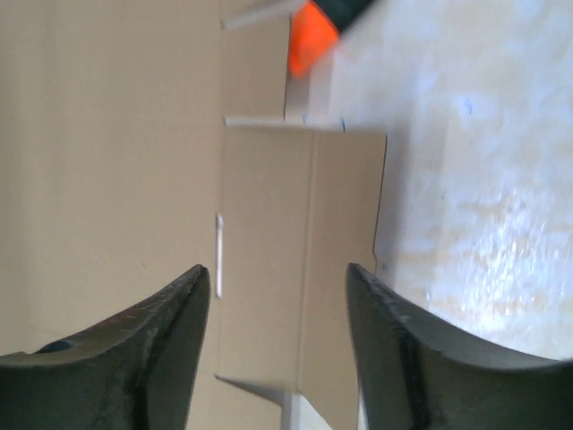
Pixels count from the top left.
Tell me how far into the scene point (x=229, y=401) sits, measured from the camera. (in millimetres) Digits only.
285
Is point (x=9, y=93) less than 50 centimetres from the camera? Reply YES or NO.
YES
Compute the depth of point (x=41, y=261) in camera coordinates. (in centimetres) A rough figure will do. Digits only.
33
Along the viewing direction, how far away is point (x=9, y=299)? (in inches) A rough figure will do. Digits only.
14
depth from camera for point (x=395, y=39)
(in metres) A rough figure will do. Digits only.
0.21
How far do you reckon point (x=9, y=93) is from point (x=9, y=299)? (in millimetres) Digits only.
181
